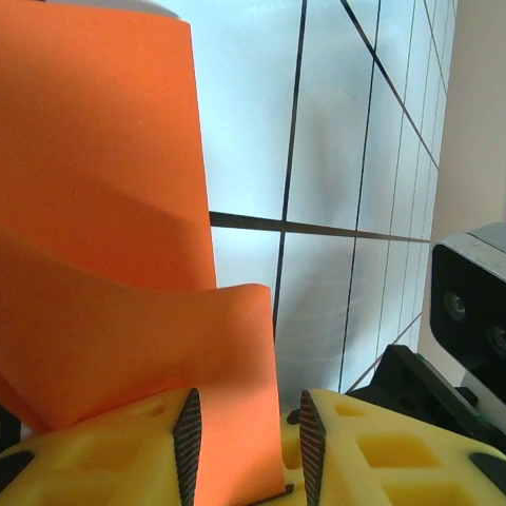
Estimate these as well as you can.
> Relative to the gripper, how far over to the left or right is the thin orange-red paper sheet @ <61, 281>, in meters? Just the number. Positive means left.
0.032
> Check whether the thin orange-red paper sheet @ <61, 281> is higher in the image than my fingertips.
yes
